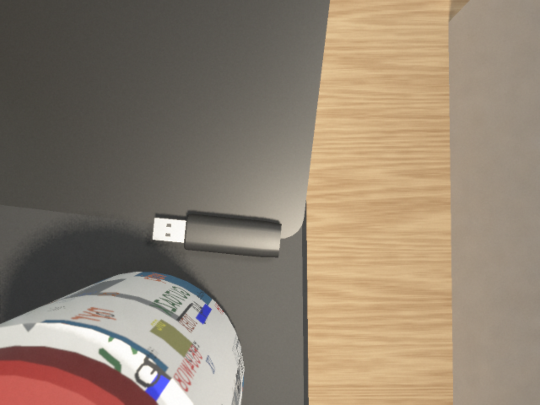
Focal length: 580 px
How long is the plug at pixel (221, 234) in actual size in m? 0.046
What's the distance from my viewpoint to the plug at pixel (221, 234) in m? 0.212
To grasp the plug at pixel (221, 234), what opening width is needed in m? 0.013
